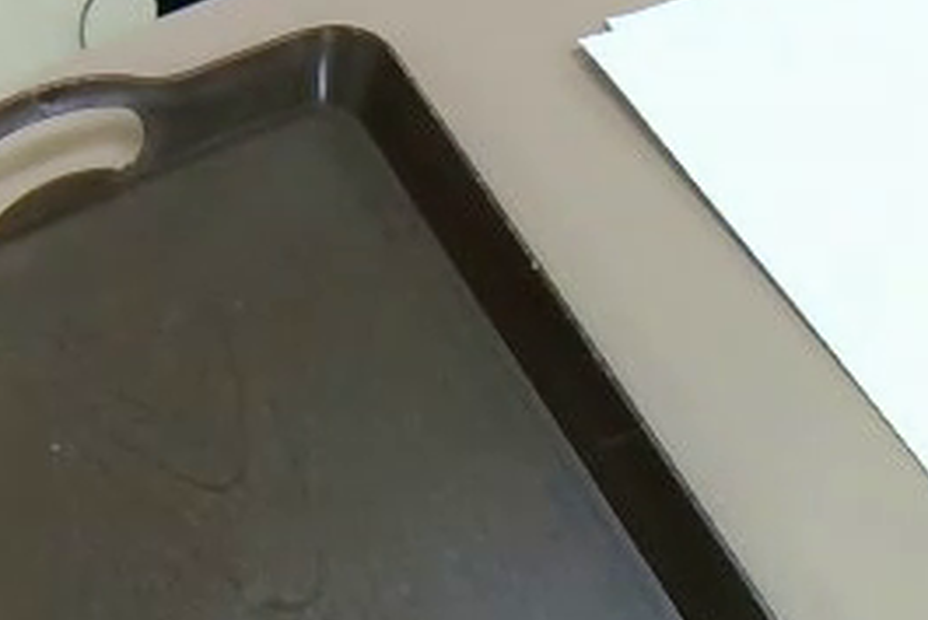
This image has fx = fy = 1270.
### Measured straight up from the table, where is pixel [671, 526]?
21mm.

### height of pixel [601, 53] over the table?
0mm.

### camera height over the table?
421mm.

